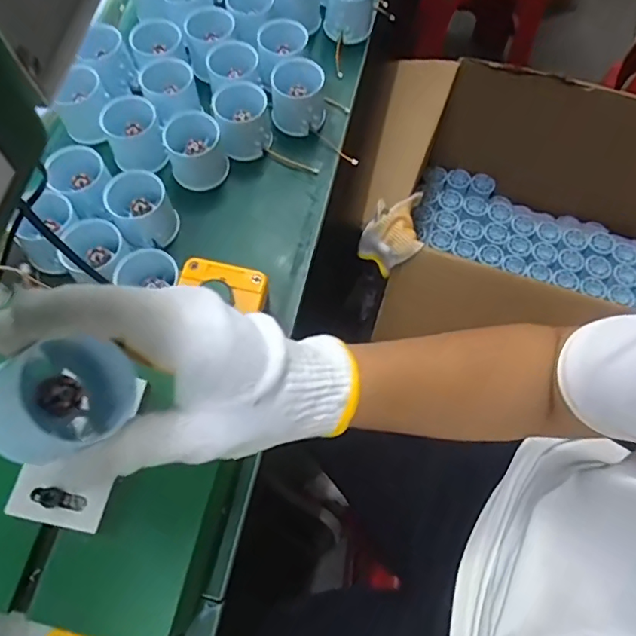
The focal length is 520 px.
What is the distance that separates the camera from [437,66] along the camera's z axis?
1004mm

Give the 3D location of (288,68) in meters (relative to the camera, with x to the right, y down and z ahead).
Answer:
(-0.030, -0.250, 0.523)

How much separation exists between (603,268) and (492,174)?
1.134 feet

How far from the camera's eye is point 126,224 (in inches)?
18.16

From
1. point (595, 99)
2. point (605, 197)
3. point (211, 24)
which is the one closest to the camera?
point (211, 24)

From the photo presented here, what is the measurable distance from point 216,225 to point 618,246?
1.045 m

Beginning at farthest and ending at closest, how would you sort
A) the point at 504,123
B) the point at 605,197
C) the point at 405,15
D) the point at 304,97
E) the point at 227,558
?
the point at 405,15 → the point at 605,197 → the point at 504,123 → the point at 304,97 → the point at 227,558

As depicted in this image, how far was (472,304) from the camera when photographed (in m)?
0.821

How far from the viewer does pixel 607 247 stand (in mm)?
1188

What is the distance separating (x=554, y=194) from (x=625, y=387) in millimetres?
1120

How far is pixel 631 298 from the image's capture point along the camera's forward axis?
3.734 ft

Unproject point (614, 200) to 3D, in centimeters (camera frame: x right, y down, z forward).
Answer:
(71.5, -28.2, 125.8)

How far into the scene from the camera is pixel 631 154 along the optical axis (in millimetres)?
1114

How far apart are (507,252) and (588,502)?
2.943 ft

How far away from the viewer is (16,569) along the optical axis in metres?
0.328

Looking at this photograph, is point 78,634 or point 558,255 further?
point 558,255

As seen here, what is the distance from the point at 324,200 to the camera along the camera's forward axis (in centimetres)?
51.0

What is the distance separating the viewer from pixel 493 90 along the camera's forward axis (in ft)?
3.484

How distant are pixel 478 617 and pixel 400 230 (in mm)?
548

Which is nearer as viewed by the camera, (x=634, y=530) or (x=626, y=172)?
(x=634, y=530)

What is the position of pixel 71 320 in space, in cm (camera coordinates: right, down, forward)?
(-10.3, 0.1, 21.8)

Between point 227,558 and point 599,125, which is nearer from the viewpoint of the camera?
point 227,558

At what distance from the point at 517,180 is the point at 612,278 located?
325mm
